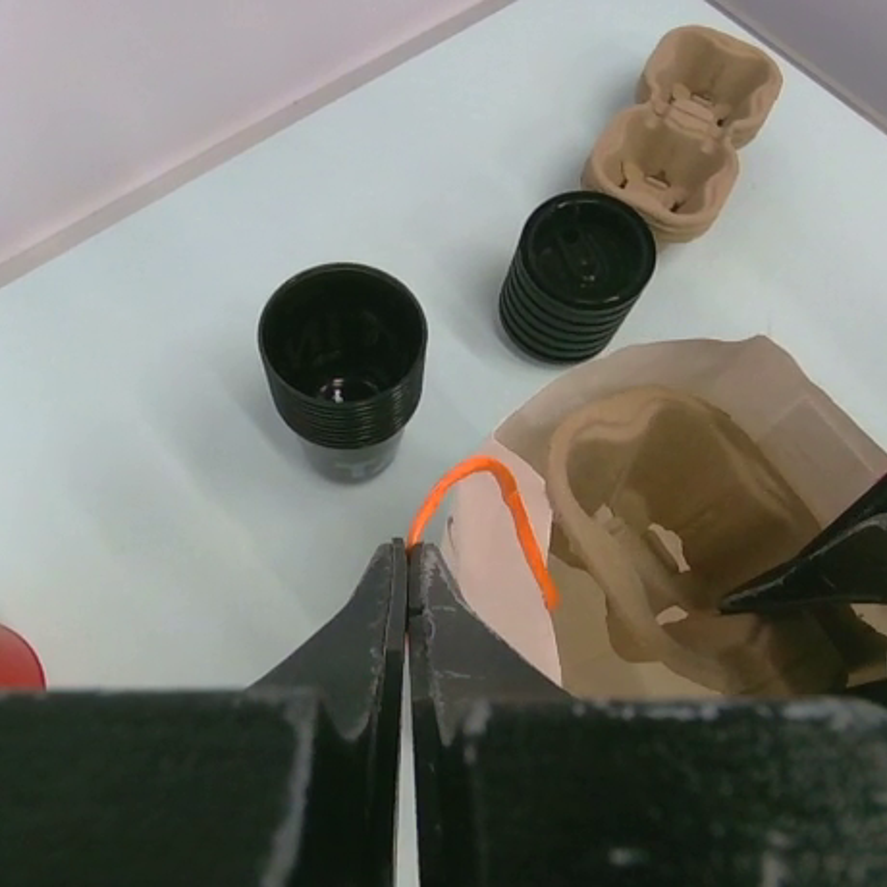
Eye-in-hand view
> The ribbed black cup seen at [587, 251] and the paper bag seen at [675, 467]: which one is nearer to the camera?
The paper bag.
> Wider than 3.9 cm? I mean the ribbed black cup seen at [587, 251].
Yes.
